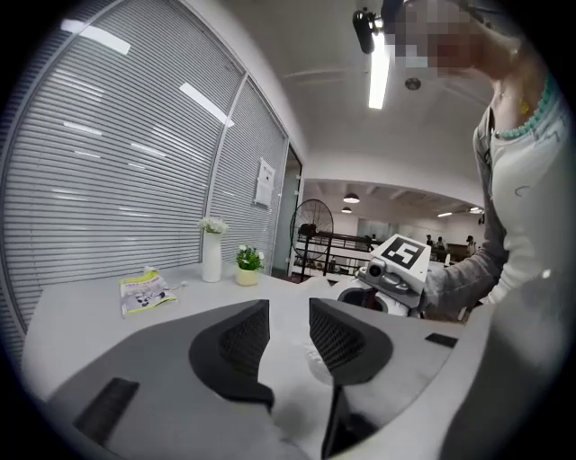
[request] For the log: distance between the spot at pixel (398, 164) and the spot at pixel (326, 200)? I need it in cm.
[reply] 224
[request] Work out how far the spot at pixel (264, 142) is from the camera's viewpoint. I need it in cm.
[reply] 136
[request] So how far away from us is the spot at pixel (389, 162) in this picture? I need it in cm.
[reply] 231
